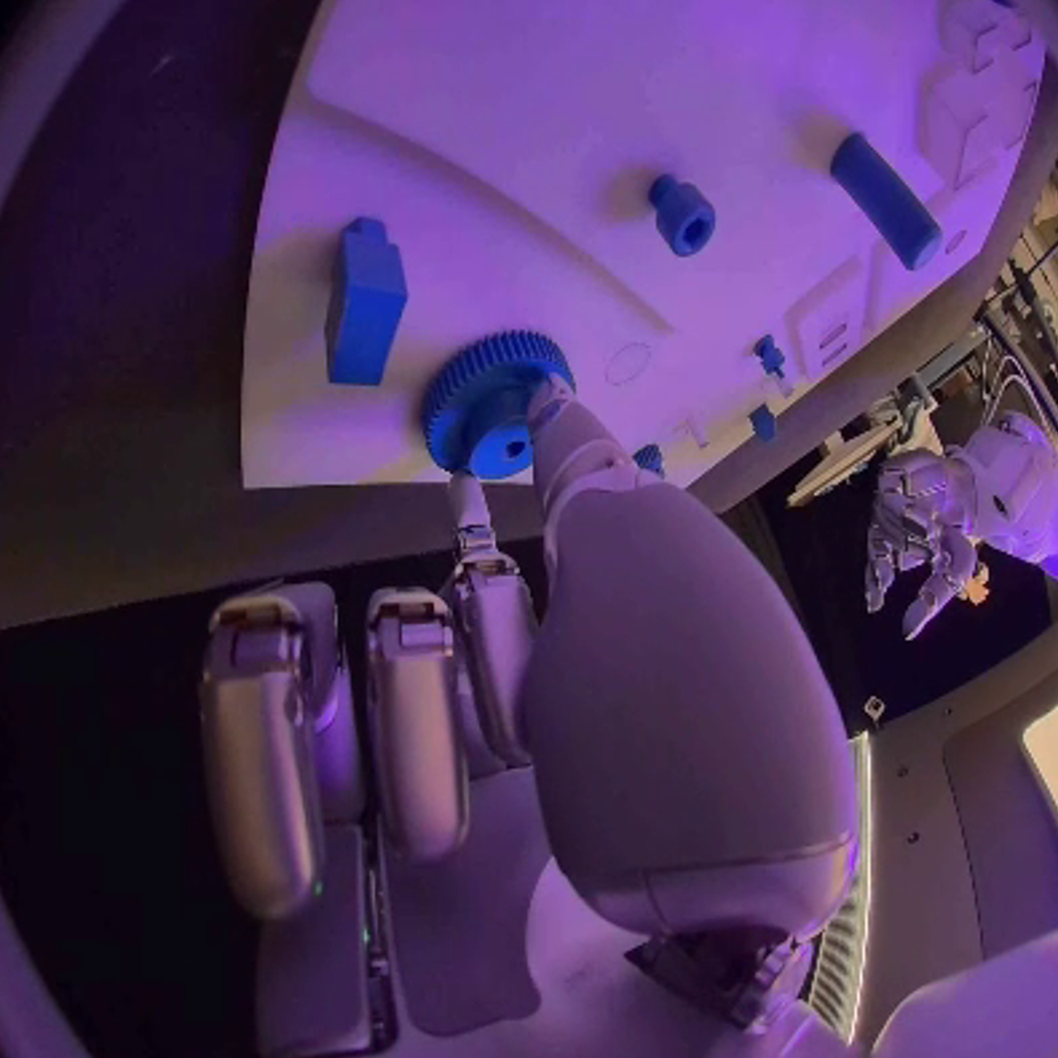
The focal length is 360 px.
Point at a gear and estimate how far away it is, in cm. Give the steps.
Position in the image: (494, 403)
Opposite edges: (451, 471), (532, 333)
Apparent size = √((532 - 451)² + (471 - 333)²) = 160 px
True size ≈ 5.3 cm
Depth = focal length · true size / apparent size = 360 · 5.3 / 160 = 11.9 cm
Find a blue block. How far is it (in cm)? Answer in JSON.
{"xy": [362, 301], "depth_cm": 5.6}
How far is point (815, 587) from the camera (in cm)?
227.7
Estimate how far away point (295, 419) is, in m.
0.097
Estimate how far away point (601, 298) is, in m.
0.115
